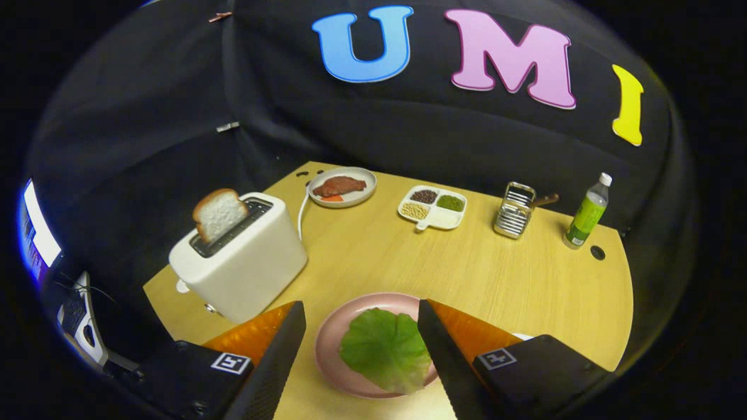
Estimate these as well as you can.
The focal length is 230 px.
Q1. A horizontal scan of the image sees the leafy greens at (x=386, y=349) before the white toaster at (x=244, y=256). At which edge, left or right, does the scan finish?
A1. Left.

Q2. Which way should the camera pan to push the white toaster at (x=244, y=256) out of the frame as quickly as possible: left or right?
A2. Right.

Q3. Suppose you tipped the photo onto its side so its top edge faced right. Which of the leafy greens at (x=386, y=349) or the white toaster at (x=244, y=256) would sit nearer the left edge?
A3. The leafy greens.

